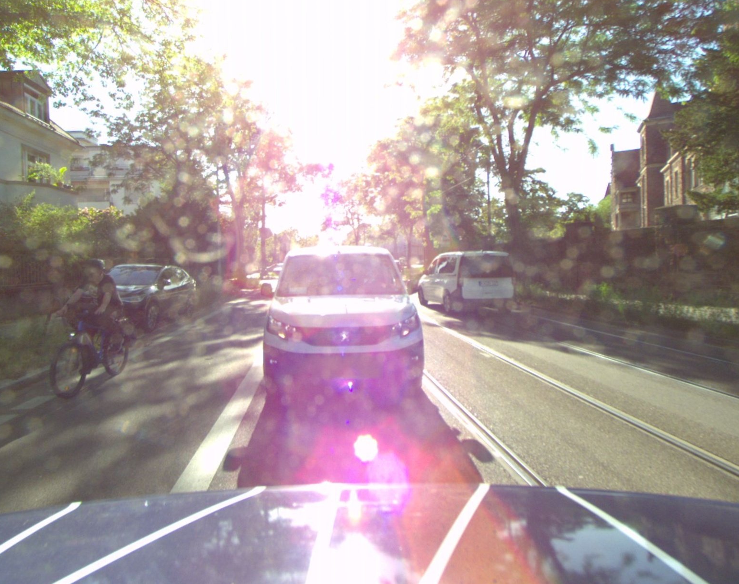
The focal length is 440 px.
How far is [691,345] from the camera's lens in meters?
8.42

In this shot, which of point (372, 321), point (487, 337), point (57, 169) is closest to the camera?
point (372, 321)

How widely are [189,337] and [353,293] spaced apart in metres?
5.58

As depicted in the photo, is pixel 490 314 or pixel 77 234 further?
pixel 77 234

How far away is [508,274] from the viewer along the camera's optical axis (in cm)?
1103

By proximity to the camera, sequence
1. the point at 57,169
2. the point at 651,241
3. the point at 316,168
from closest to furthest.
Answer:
the point at 651,241 → the point at 57,169 → the point at 316,168

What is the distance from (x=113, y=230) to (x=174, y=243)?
495cm

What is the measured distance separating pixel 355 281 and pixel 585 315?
795 cm

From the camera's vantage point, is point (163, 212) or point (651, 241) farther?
point (163, 212)

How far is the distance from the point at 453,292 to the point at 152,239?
2085cm

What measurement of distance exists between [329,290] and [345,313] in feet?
6.16

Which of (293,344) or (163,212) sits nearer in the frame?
(293,344)

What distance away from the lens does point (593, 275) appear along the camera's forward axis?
17128mm

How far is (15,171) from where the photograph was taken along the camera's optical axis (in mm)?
17675

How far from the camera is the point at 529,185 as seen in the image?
46364mm

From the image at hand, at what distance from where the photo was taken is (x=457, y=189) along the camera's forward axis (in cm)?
4137

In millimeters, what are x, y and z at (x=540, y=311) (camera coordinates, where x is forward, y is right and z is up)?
(13681, 5056, -548)

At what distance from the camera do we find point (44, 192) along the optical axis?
18.0 metres

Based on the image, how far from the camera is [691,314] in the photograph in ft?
29.6

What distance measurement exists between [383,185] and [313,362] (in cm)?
4065

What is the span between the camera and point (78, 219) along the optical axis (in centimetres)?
1819

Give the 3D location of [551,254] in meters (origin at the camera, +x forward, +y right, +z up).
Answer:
(20.16, 7.98, 1.72)

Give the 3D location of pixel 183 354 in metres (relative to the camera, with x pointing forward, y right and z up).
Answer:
(8.24, -3.64, -1.19)
